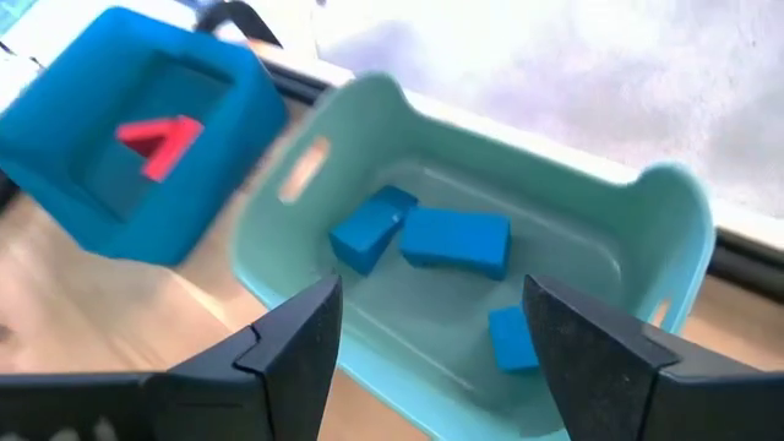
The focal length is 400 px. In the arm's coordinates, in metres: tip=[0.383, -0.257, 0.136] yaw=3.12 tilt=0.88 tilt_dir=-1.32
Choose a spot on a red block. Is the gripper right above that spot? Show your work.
Red block: at (161, 141)
Spot straight below the gripper: (495, 360)
Error right in the picture: about -0.273 m
Error up in the picture: about 0.195 m
Picture right, in the arm's axes = (cos(yaw), sin(yaw)) = (cos(3.12), sin(3.12)) = (-1.000, 0.022)
Picture up, in the arm's axes = (-sin(yaw), cos(yaw)) = (-0.022, -1.000)
Move = error right * picture right + error up * picture up = -0.273 * (-1.000, 0.022) + 0.195 * (-0.022, -1.000) = (0.269, -0.201) m
Goal = tip + move = (0.383, -0.257) + (0.269, -0.201) = (0.652, -0.458) m
Distance to move = sqrt(0.269^2 + (-0.201)^2) = 0.336 m
Lined up (within 0.02 m)? 0.336 >= 0.02, so no
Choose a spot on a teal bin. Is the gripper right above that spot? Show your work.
Teal bin: at (662, 208)
Spot straight below the gripper: (495, 360)
Error right in the picture: about 0.087 m
Error up in the picture: about 0.054 m
Picture right, in the arm's axes = (cos(yaw), sin(yaw)) = (cos(3.12), sin(3.12)) = (-1.000, 0.022)
Picture up, in the arm's axes = (-sin(yaw), cos(yaw)) = (-0.022, -1.000)
Move = error right * picture right + error up * picture up = 0.087 * (-1.000, 0.022) + 0.054 * (-0.022, -1.000) = (-0.088, -0.052) m
Goal = tip + move = (0.383, -0.257) + (-0.088, -0.052) = (0.295, -0.309) m
Distance to move = sqrt((-0.088)^2 + (-0.052)^2) = 0.102 m
Lined up (within 0.02 m)? 0.102 >= 0.02, so no
